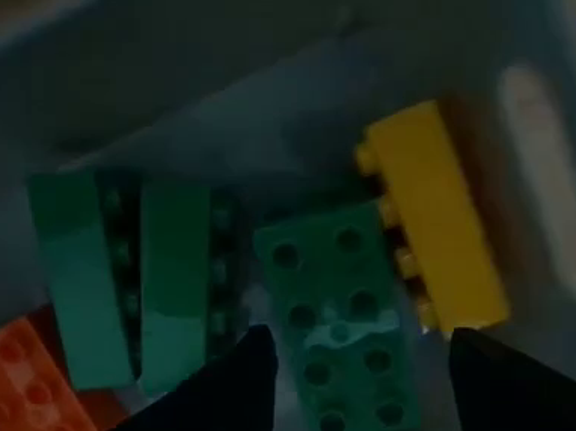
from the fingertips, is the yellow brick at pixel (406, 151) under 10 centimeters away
yes

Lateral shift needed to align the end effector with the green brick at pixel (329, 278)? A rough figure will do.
left: 1 centimeter

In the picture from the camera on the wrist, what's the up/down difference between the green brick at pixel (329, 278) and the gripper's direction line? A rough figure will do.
up: 1 centimeter

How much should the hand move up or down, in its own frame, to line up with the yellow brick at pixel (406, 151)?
up: 4.1 centimeters

